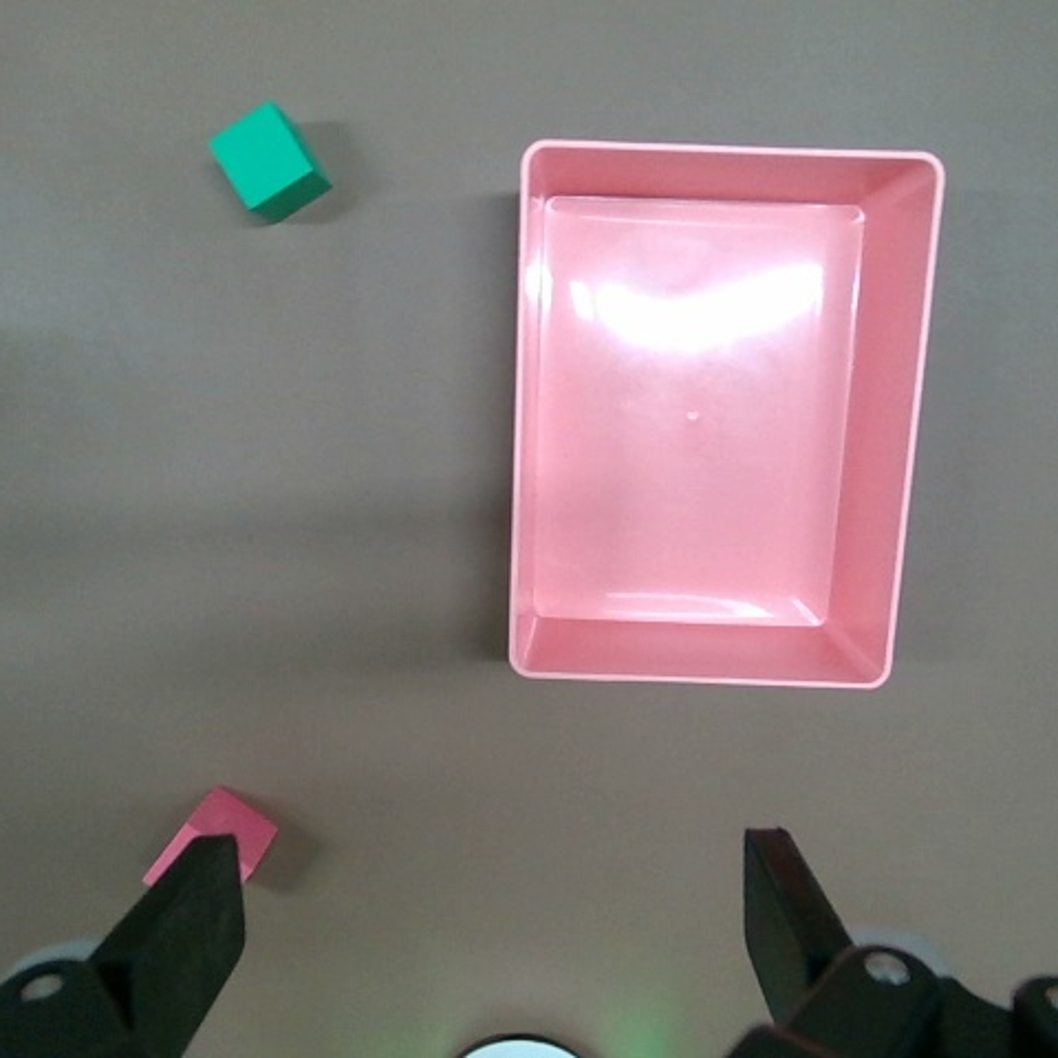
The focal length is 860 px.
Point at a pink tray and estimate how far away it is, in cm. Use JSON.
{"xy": [728, 298], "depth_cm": 58.7}
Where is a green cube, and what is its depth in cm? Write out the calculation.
Pixel: (263, 153)
Opposite edges: (235, 185), (302, 143)
Apparent size = √((302 - 235)² + (185 - 143)²) = 79 px
True size ≈ 5.0 cm
Depth = focal length × true size / apparent size = 860 × 5.0 / 79 = 54.4 cm
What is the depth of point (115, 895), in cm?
68.7
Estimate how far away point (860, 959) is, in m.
0.107
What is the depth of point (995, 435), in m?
0.602
